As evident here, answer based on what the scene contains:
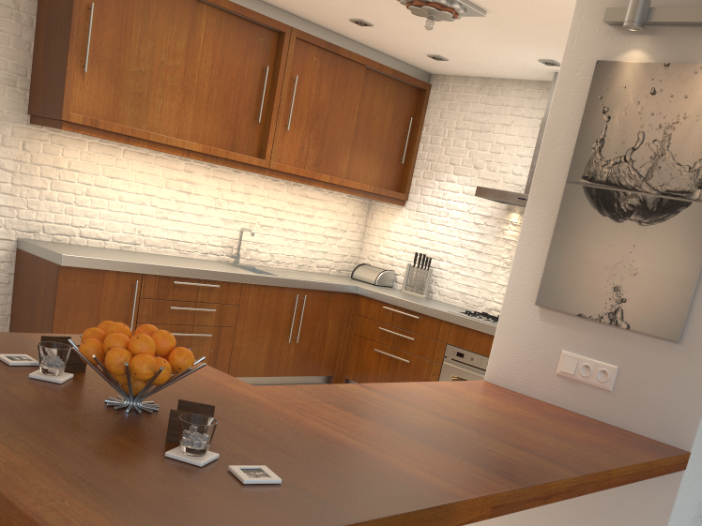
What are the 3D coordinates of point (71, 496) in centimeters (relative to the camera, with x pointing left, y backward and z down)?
(54, -154, 45)

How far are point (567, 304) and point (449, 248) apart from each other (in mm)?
3907

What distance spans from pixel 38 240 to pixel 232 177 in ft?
5.55

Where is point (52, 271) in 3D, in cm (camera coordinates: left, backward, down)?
(190, -534, 6)

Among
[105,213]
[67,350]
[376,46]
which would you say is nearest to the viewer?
[67,350]

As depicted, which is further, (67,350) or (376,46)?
(376,46)

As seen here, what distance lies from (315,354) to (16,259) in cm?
251

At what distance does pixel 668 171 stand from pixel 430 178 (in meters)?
4.39

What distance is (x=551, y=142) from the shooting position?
11.9 ft

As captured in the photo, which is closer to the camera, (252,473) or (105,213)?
(252,473)

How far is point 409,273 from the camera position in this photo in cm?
751

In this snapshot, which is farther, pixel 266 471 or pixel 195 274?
pixel 195 274

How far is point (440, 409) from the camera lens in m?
2.95

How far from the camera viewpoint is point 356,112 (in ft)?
23.4

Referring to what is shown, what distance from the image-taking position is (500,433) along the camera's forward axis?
9.02ft

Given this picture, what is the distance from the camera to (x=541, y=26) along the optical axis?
5.27 meters

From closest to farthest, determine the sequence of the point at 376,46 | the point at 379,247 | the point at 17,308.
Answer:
the point at 17,308 → the point at 376,46 → the point at 379,247

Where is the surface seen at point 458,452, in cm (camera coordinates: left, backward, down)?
(-32, -240, 56)

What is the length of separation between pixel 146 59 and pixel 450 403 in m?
3.62

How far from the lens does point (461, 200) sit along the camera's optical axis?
24.0 feet

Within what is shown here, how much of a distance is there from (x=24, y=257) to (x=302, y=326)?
88.1 inches

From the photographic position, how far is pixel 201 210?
671 centimetres

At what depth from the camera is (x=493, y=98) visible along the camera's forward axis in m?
7.20
